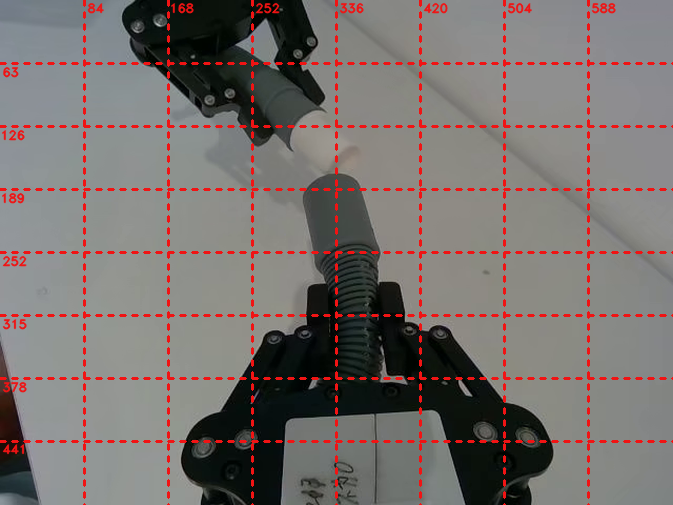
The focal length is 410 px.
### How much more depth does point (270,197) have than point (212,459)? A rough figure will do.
Approximately 225 millimetres.

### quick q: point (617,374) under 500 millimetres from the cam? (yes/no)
Yes.

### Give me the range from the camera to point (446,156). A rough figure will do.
Approximately 371 millimetres.

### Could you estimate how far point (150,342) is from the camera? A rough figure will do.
Approximately 247 millimetres.

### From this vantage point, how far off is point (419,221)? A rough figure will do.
Approximately 328 millimetres.

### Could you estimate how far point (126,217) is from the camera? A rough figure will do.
Approximately 292 millimetres.

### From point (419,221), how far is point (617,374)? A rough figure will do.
Approximately 174 millimetres.

